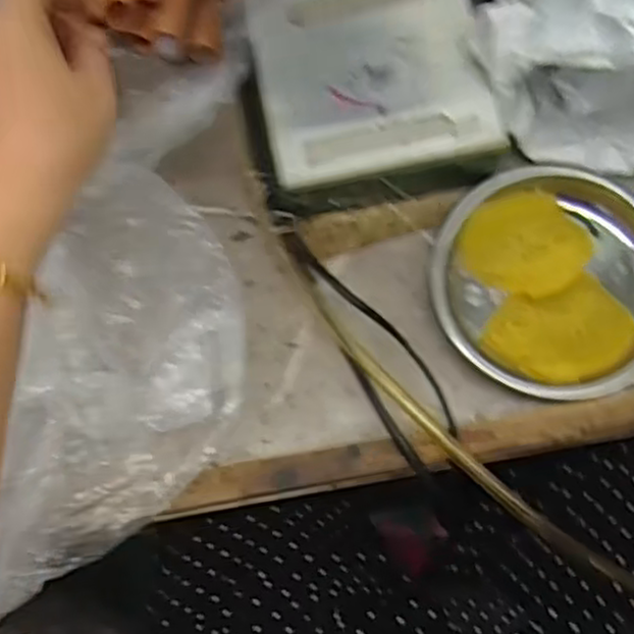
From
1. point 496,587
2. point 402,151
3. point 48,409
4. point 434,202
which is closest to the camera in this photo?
point 48,409

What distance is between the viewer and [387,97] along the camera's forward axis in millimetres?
420

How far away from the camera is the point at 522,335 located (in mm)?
426

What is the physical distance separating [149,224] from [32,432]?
0.13 meters

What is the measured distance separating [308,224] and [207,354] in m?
0.11

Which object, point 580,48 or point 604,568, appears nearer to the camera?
point 580,48

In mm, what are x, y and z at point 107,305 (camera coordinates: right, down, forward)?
(-111, -6, 402)

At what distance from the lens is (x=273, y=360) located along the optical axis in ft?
1.42

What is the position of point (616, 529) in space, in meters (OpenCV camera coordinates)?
(0.193, 0.137, 0.490)

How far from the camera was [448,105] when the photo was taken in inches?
16.37

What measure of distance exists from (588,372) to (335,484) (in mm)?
152

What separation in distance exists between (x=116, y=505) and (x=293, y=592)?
0.540ft

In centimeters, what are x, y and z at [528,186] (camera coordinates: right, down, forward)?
(12.1, -7.5, 44.4)

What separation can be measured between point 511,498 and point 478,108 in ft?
0.67

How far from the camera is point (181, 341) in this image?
40.0cm

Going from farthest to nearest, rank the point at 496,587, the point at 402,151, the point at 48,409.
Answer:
1. the point at 496,587
2. the point at 402,151
3. the point at 48,409

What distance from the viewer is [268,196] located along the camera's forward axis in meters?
0.44

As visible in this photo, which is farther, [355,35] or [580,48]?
[355,35]

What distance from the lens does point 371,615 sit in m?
0.47

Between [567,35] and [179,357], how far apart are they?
25.9cm

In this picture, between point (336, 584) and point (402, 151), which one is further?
point (336, 584)

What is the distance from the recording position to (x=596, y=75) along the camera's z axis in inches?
16.25

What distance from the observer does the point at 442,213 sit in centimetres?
44.9
